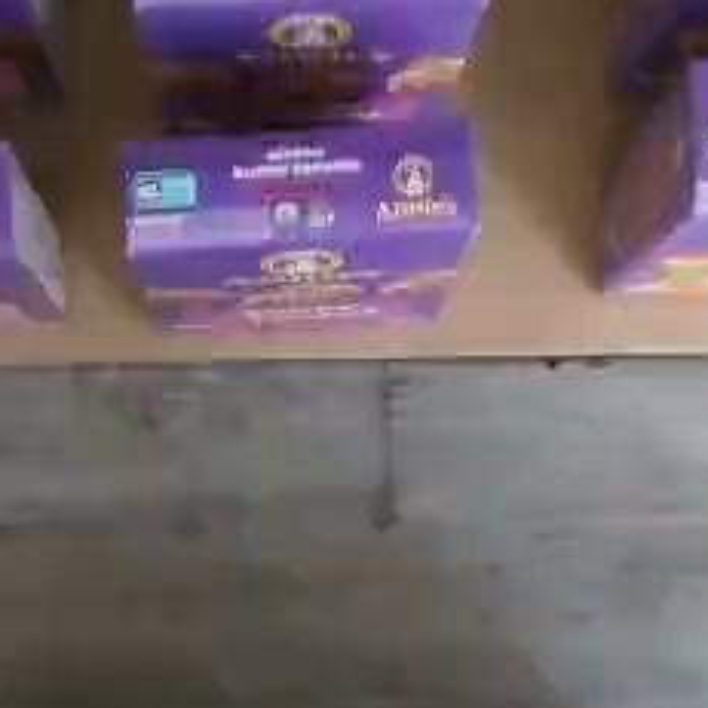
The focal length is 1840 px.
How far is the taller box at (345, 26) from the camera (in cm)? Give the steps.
Actual span ~ 13.8 cm
Endpoints: (142, 31), (476, 24)
Apparent span = sqrt((476 - 142)**2 + (31 - 24)**2) = 334 px
Depth = focal length * actual span / apparent span = 1840 * 13.8 / 334 = 76.0 cm
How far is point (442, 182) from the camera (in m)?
0.724
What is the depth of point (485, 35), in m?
0.941
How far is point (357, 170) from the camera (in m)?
0.725
